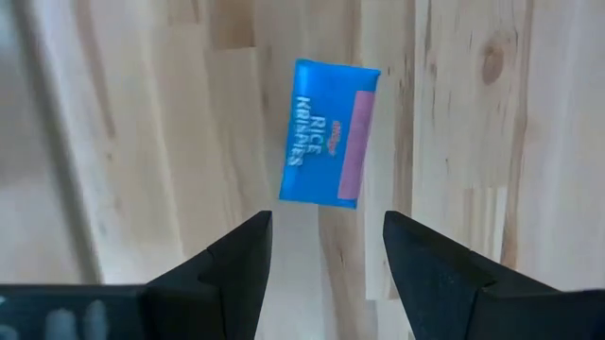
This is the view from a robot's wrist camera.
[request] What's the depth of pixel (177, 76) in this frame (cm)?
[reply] About 26.2 centimetres
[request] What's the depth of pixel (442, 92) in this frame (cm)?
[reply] About 26.2 centimetres
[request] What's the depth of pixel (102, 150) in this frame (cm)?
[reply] About 27.9 centimetres
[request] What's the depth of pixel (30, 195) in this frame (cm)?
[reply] About 29.1 centimetres
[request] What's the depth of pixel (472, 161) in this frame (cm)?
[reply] About 27.6 centimetres
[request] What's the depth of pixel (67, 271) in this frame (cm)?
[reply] About 31.1 centimetres
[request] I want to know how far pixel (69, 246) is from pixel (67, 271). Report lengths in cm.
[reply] About 2.9 centimetres
